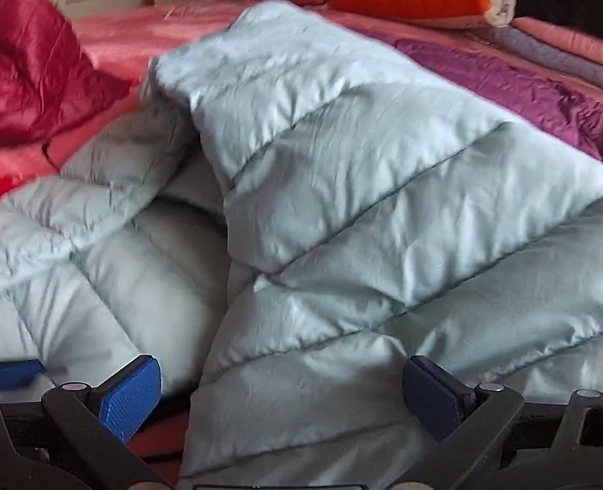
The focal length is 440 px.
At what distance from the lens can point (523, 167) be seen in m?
0.135

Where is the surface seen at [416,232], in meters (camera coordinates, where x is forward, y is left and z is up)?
(0.144, -0.038, 0.004)

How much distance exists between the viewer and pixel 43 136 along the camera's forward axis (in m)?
0.402

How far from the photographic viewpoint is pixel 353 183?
15.5 cm

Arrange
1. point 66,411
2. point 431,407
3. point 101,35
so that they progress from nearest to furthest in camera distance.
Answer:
point 66,411 < point 431,407 < point 101,35

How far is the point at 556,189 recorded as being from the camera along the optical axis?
131 mm

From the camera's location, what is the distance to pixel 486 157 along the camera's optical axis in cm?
14.1

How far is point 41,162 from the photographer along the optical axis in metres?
0.370

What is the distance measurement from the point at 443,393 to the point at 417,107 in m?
0.100

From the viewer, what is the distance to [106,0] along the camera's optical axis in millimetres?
2134

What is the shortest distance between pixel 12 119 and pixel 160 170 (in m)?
0.231

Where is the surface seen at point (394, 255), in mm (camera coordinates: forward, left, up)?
(147, -31, -3)

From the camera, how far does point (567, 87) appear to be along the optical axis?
45.7 centimetres

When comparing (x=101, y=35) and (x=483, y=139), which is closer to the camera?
(x=483, y=139)

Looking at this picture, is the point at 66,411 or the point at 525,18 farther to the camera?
the point at 525,18

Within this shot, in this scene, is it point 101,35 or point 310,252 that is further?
point 101,35

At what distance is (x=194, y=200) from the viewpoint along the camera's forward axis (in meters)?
0.260

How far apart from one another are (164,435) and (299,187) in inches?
4.86

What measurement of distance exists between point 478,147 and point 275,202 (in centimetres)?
7.7

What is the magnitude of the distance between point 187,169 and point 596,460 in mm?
265

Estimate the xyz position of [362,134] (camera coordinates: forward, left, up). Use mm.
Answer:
(155, -22, 39)

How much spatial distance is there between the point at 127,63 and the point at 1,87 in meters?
0.314

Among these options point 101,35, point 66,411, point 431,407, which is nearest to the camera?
point 66,411
